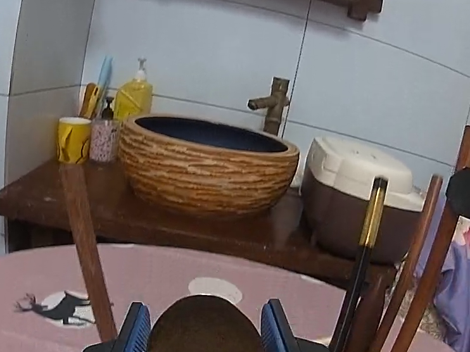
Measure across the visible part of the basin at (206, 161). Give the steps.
Actual span: about 34.5 cm
Opposite edges: (116, 151), (288, 187)
Span in pixels = sqrt((288 - 116)^2 + (187 - 151)^2) = 176 px
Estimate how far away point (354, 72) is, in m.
0.991
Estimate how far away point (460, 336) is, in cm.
61.8
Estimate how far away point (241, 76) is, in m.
1.010
